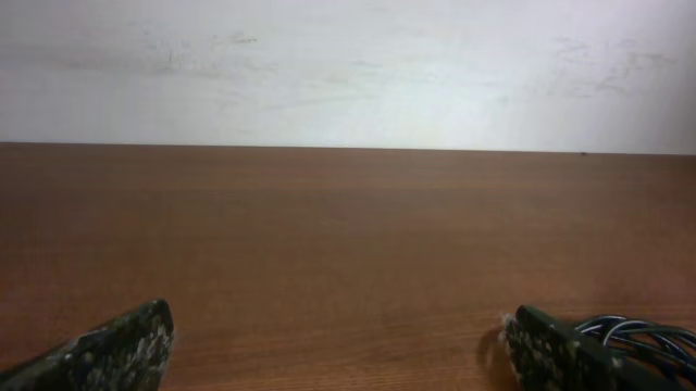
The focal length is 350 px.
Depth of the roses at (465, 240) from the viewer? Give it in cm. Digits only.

No roses in this image

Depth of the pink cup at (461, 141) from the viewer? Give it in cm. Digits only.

Pink cup not visible

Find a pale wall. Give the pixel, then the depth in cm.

(348, 65), 56 centimetres

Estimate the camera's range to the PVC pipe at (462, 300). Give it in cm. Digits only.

No PVC pipe in view

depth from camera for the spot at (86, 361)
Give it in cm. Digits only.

6

